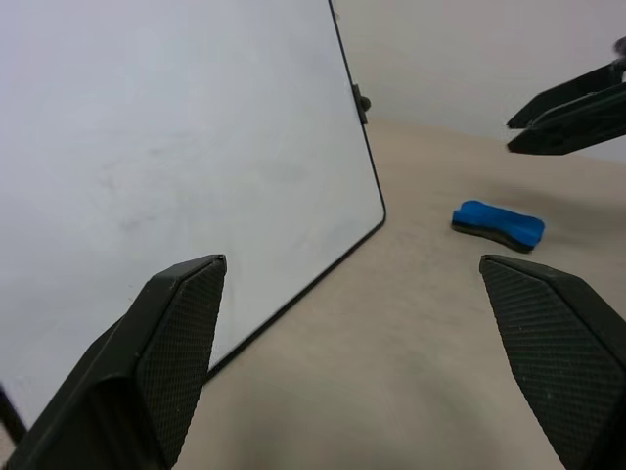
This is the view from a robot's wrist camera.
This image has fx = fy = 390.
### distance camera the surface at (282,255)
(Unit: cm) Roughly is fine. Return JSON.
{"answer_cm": 23}

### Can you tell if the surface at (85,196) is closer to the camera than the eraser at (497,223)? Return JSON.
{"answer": true}

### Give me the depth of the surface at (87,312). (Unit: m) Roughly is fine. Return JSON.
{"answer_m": 0.14}

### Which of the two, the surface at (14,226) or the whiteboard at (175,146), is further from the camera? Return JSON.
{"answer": "whiteboard at (175,146)"}

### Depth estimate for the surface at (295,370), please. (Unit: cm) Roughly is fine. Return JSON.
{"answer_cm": 19}

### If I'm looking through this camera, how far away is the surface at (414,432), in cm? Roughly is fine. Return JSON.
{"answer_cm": 16}

